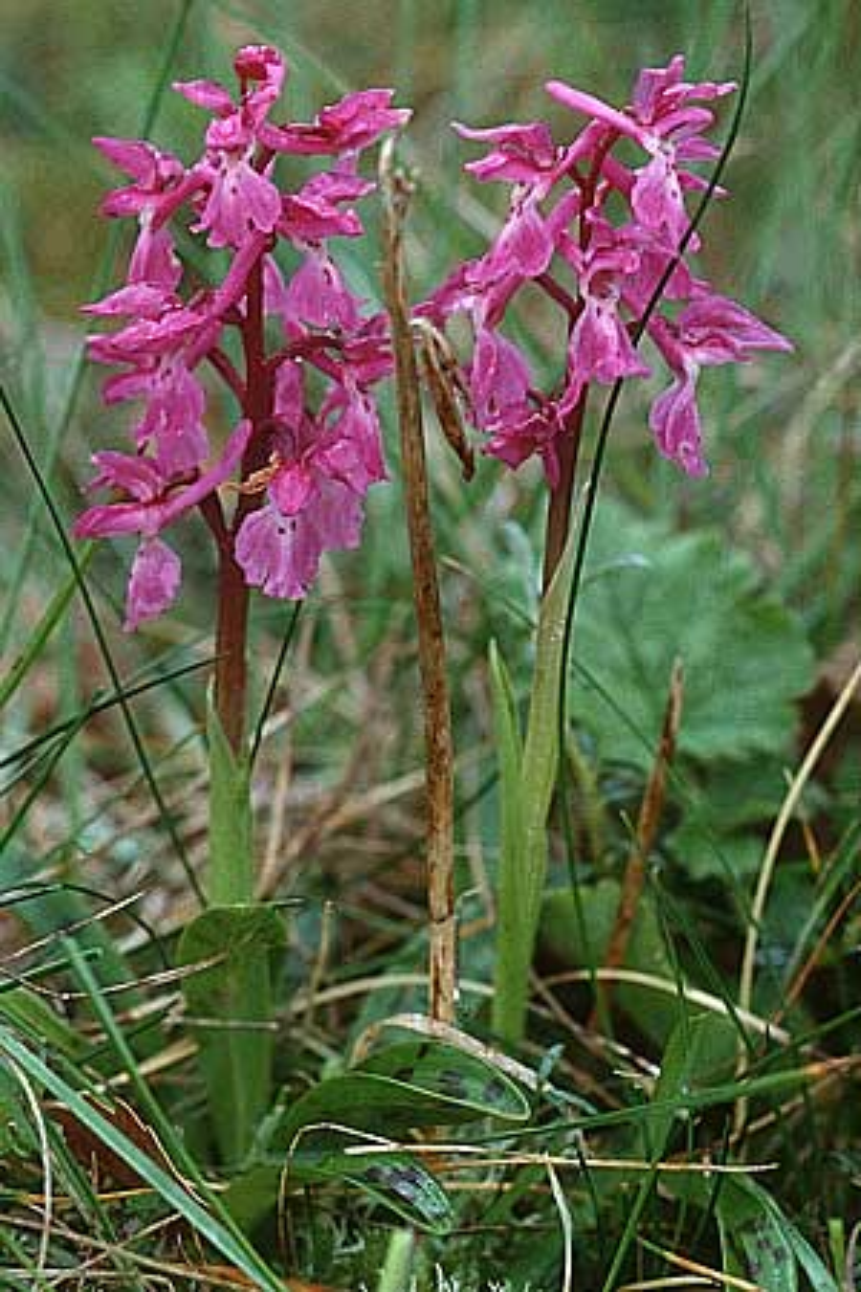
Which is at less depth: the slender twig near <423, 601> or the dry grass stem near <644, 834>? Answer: slender twig
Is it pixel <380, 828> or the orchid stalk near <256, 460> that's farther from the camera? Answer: pixel <380, 828>
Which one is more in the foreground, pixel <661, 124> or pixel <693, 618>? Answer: pixel <661, 124>
